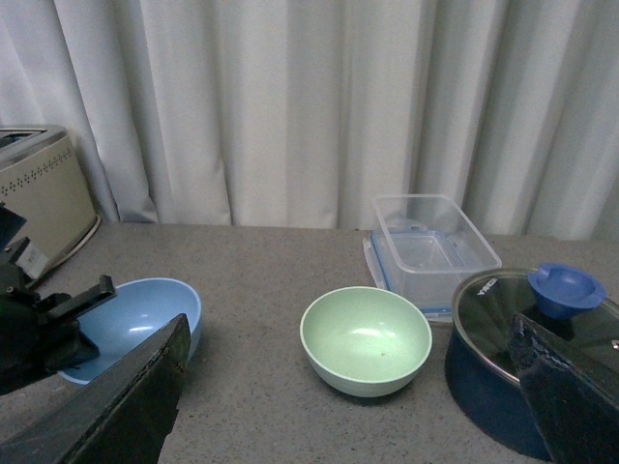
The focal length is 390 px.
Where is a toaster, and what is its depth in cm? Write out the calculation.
Location: (44, 188)
Opposite edges: (23, 125), (65, 259)
Size in pixels = sqrt((65 - 23)**2 + (259 - 125)**2) = 140 px
Real size ~ 21.4 cm
Depth = focal length * real size / size in pixels = 390 * 21.4 / 140 = 59.6 cm
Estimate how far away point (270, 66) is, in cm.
54.3
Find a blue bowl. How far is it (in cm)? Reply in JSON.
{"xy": [145, 304], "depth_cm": 42.6}
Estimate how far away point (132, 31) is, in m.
0.55
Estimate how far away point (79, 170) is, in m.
0.63
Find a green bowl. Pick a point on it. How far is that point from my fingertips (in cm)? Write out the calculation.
Where the fingertips would meet: at (340, 323), depth ~ 10.0 cm
Green bowl: at (366, 337), depth ~ 44.1 cm
Ahead = object depth - fingertip depth = 44.1 - 10.0 = 34.1 cm
Right of the fingertips ~ 5.6 cm
Down from the fingertips ~ 9.3 cm
Total distance = sqrt(ahead**2 + right**2 + down**2) = sqrt(34.1**2 + 5.6**2 + 9.3**2) = 35.8 cm
